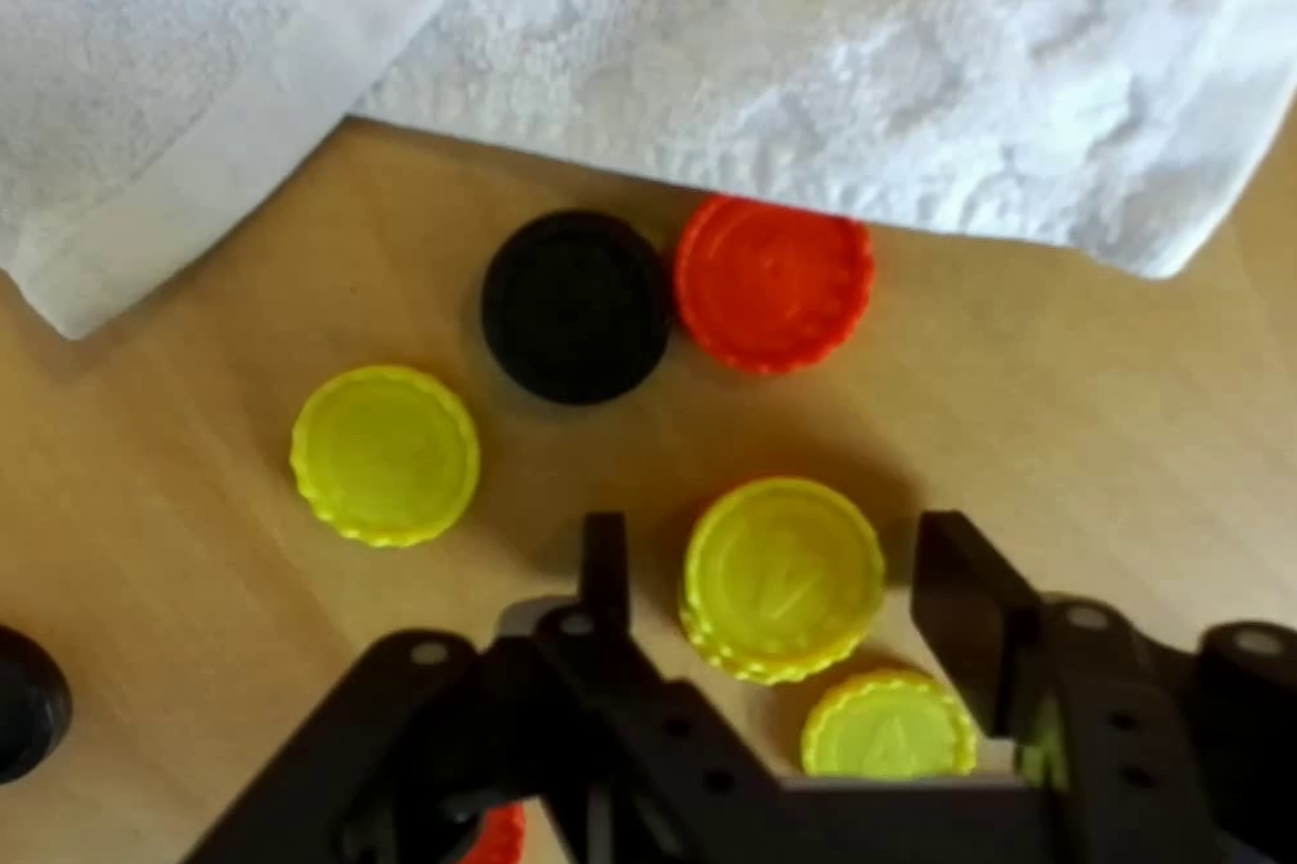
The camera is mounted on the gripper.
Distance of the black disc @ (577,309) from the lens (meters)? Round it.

0.15 meters.

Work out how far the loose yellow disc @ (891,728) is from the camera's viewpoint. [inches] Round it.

7 inches.

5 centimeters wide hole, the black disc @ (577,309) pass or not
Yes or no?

Yes.

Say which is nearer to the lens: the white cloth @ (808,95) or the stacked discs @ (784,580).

The white cloth.

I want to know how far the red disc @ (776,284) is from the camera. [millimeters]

153 millimeters.

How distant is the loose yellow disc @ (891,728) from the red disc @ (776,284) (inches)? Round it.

3 inches.

